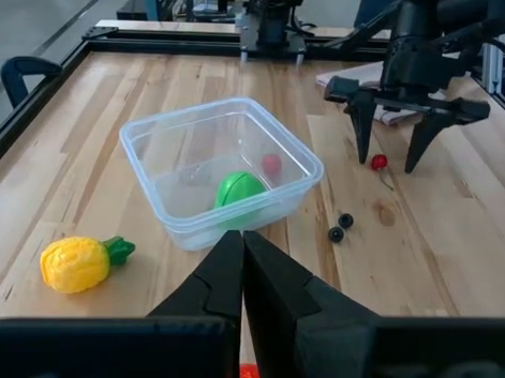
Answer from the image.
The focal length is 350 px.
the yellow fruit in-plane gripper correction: 0.126 m left, then 0.099 m down
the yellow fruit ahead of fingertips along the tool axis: 0.156 m
